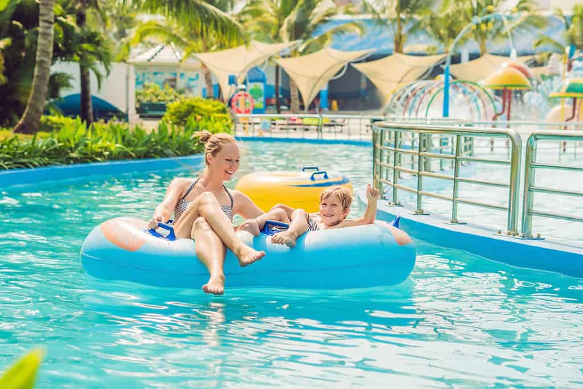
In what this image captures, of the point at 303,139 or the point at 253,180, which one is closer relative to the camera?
the point at 253,180

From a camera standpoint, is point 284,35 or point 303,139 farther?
point 284,35

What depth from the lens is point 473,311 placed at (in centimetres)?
489

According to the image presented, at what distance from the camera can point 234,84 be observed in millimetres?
30578

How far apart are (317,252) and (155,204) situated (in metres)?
5.21

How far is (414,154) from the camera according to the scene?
740cm

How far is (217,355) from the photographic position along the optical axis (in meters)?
3.93

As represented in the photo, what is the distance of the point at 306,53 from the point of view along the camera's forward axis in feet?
130

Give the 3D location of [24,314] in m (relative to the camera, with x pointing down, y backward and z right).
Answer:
(0.75, -4.68, -1.68)

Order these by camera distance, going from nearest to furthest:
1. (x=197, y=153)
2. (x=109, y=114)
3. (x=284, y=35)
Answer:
(x=197, y=153)
(x=109, y=114)
(x=284, y=35)

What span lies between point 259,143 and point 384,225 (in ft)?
57.8

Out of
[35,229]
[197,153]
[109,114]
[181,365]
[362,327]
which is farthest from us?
[109,114]

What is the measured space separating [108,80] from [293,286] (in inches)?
1010

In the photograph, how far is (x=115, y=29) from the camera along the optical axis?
59.9 metres

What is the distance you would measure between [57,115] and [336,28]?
71.8 feet

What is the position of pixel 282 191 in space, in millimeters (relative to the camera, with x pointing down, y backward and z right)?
(-40, -8664, -103)

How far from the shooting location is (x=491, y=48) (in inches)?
1800

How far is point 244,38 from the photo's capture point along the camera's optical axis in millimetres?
20359

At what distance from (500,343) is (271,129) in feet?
74.8

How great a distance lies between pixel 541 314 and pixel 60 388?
306 cm

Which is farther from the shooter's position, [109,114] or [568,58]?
[109,114]

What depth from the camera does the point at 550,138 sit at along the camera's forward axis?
5.74 meters

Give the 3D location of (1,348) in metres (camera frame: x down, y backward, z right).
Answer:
(0.82, -3.98, -1.55)
